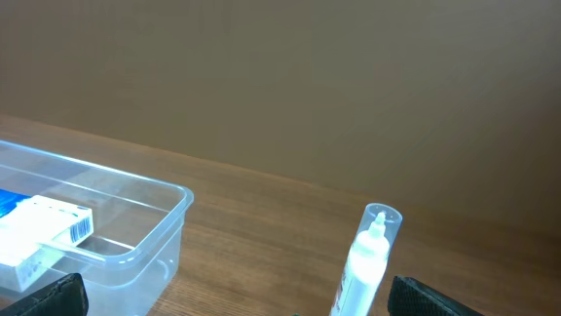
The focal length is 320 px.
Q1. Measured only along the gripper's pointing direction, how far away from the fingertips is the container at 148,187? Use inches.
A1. 9.2 inches

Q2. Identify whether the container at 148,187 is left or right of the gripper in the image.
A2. Left

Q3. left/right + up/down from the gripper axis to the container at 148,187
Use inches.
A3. Left by 4.2 inches and down by 3.3 inches

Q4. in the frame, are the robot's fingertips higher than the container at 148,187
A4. No

